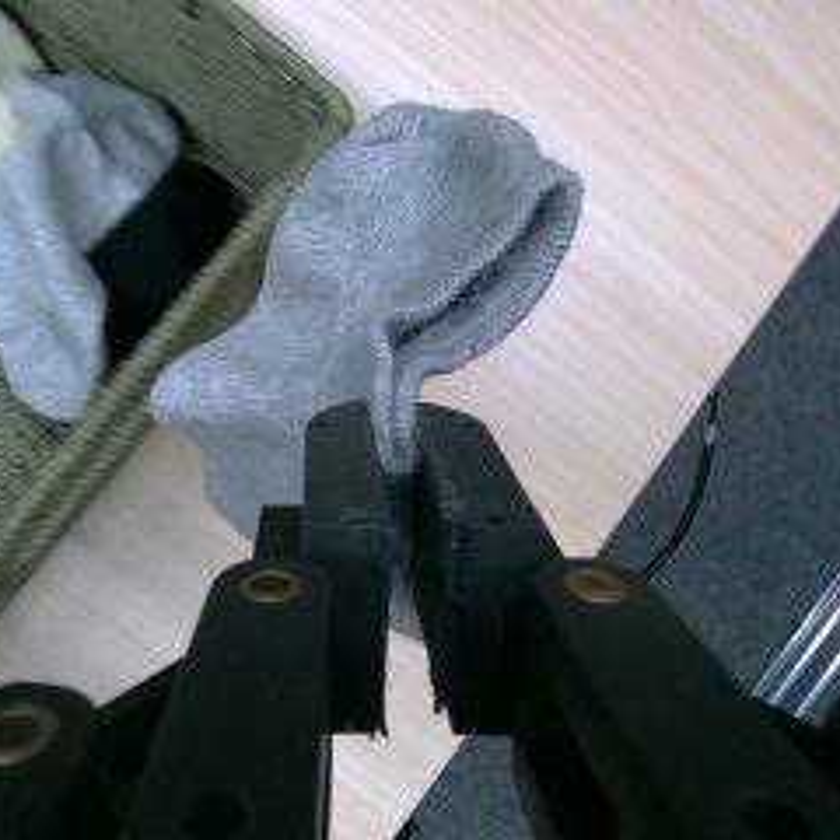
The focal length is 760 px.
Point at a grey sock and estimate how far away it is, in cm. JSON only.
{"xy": [92, 155], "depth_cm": 28.2}
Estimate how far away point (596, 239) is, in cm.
33.5
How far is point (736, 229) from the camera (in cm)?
34.1
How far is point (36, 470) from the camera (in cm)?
31.1
